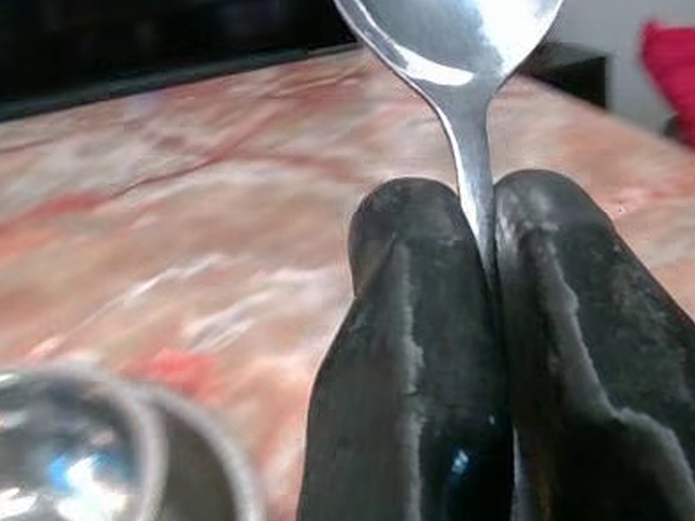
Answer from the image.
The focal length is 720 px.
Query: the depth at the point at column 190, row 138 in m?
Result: Approximately 0.666 m.
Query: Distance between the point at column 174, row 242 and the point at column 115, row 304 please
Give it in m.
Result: Around 0.074 m.
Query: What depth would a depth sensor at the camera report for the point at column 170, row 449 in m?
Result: I'd say 0.206 m.
